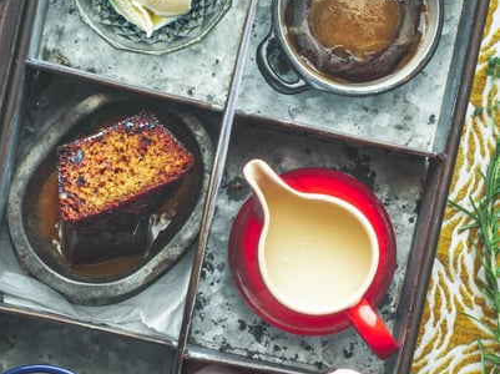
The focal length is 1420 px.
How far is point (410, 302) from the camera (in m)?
0.932
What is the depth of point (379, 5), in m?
0.939
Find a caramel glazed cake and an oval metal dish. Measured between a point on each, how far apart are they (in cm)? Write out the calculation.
Caramel glazed cake: at (116, 186), depth ≈ 93.8 cm
Oval metal dish: at (48, 163), depth ≈ 94.4 cm
Offset in the image plane ≈ 4.8 cm
Depth offset = 94.4 - 93.8 = 0.6 cm
Total distance = √(offset in the image plane² + depth offset²) = √(4.8² + 0.6²) = 4.8 cm
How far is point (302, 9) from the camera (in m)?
0.943
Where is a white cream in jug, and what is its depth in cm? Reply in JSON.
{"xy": [316, 253], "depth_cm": 92.2}
